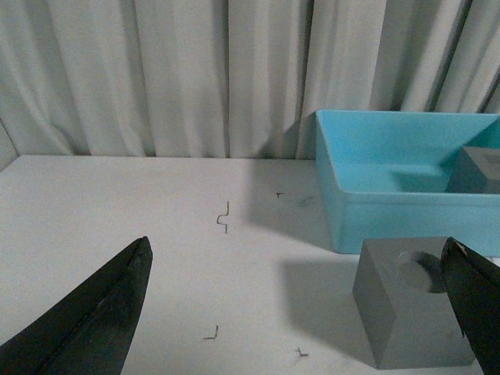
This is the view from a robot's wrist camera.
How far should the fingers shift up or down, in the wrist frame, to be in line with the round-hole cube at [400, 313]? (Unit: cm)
Move 18 centimeters down.

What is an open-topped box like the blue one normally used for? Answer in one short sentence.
It is normally used for holding or storing things.

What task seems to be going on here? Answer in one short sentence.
The gripper seems to be picking up or sorting grey blocks, perhaps to put them in the blue box.

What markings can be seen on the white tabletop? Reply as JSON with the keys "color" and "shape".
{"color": "dark", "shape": "short, thin, bent lines"}

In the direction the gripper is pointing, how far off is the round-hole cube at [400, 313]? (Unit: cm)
11 centimeters along the approach axis.

